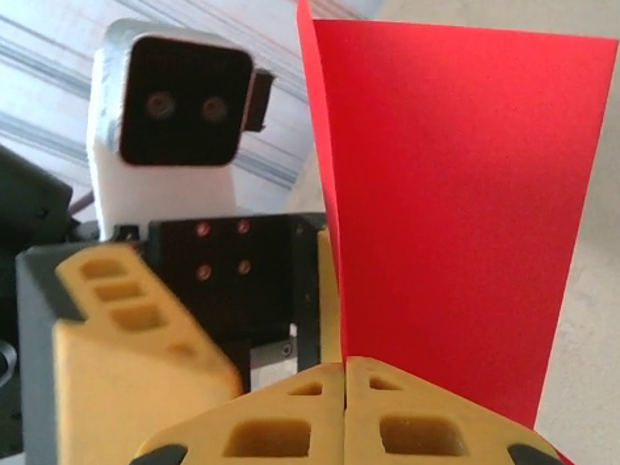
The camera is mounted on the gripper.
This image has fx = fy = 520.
Of the spot at (503, 420) and the folded bright red paper sheet located at (453, 188), the one in front from the camera's view is the spot at (503, 420).
The spot at (327, 389) sits 8.1 cm from the camera.
Along the camera's viewing axis, the spot at (149, 428) is 10.3 cm out.
Looking through the camera, the spot at (587, 375) is about 25.9 cm away.
The spot at (536, 430) is at a depth of 27.5 cm.
The spot at (327, 389) and the folded bright red paper sheet located at (453, 188) are 6.2 cm apart.
Measured from the camera, the spot at (359, 442) is 6.6 cm away.
